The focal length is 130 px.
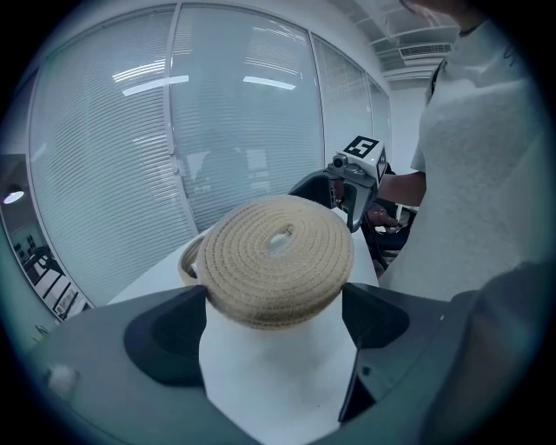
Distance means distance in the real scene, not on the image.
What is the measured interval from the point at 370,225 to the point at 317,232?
3.962ft

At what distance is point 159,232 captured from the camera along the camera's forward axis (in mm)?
581

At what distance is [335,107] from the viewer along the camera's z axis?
91.3cm

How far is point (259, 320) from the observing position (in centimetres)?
7.5

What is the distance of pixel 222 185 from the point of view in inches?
27.39

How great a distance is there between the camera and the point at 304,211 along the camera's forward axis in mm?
138

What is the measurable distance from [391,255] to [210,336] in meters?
1.687

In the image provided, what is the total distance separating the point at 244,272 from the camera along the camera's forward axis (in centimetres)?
10.0

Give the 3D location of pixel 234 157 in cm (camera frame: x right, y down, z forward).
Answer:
(-24.3, -36.8, 67.9)

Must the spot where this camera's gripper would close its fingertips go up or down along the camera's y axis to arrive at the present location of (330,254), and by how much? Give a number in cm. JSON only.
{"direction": "up", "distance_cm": 2.6}

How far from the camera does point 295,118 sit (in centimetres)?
77.6

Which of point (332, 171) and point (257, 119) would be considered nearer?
point (332, 171)

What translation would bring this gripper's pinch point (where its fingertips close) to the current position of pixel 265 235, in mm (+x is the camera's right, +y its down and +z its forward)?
(-19, -42, 9)

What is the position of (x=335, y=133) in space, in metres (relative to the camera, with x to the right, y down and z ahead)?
(0.531, -0.819, 1.009)

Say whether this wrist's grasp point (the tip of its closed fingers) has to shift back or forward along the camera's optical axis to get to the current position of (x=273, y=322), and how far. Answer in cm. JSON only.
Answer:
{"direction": "back", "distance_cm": 3.5}

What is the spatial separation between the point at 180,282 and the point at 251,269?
30.7 centimetres

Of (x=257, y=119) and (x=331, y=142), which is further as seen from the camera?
(x=331, y=142)

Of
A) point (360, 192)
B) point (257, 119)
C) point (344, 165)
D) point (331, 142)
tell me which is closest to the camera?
point (360, 192)

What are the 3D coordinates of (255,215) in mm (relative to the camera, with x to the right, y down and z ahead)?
(-22, -7, 131)

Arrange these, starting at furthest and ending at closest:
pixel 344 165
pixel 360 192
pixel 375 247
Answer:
pixel 375 247
pixel 344 165
pixel 360 192

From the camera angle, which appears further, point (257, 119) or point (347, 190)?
point (257, 119)

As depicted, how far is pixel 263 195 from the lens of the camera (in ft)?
2.812

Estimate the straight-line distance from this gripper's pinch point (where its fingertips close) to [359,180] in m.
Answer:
0.207

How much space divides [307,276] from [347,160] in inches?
8.81

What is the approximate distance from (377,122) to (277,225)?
244.7 cm

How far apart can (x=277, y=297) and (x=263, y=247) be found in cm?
4.5

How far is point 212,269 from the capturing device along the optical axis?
3.94 inches
